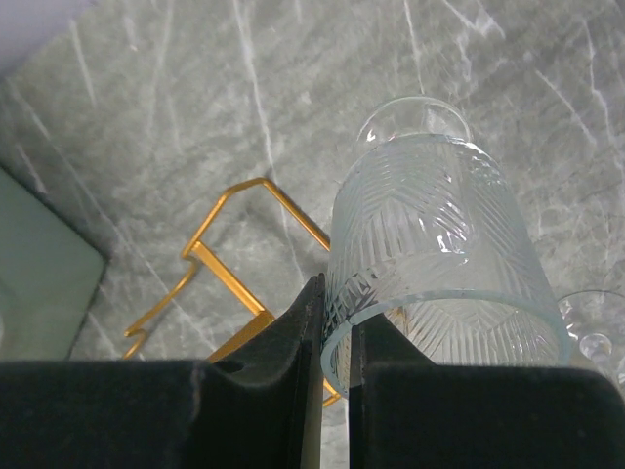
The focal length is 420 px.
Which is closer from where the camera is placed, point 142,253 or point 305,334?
point 305,334

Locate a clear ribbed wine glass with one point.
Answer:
[435,244]

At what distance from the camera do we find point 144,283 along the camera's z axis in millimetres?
405

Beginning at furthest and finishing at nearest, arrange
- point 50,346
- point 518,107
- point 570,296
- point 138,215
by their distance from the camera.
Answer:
1. point 50,346
2. point 138,215
3. point 570,296
4. point 518,107

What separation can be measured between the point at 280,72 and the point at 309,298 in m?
0.215

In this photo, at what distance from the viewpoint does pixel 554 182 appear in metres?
0.242

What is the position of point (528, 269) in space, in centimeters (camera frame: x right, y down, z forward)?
(5.7, 0.9, 10.7)

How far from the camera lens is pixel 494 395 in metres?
0.031

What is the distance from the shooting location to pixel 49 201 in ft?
1.372

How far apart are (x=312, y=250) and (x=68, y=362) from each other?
0.289 metres

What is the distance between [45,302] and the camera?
354 mm

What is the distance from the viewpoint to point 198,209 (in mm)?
354

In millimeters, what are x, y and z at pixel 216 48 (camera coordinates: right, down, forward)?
(-66, -130, 302)

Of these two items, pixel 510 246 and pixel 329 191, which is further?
pixel 329 191

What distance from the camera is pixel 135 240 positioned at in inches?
15.44

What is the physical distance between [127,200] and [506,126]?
0.308m

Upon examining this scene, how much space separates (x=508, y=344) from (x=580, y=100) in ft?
0.570

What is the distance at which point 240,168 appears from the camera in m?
0.326
